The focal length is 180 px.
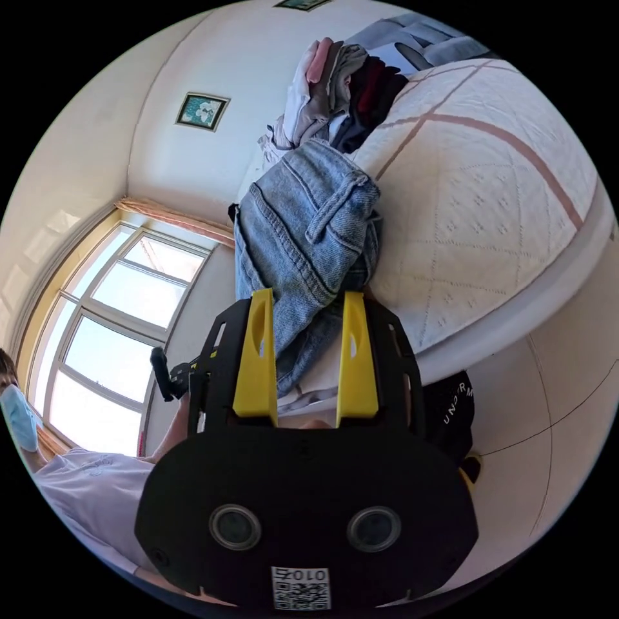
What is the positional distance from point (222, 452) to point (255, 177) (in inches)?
92.30

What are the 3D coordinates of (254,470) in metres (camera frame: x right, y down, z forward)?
(-0.016, 0.044, 0.040)

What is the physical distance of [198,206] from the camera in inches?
70.71

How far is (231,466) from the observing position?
1.56 inches

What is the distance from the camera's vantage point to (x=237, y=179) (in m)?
1.647

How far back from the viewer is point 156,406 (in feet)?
3.305

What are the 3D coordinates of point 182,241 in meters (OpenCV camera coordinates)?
(-1.638, -0.964, 1.886)

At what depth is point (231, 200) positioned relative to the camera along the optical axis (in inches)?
72.19

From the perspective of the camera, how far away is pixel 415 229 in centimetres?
12.3

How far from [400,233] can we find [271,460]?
17.1 cm

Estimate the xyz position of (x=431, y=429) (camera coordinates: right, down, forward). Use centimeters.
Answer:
(19.4, 17.9, 21.5)

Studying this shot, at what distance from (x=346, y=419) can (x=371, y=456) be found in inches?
0.74

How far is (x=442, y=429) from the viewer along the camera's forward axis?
0.214m

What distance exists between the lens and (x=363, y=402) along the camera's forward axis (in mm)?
63

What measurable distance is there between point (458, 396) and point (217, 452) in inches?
14.23

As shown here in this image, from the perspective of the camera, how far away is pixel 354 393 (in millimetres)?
66
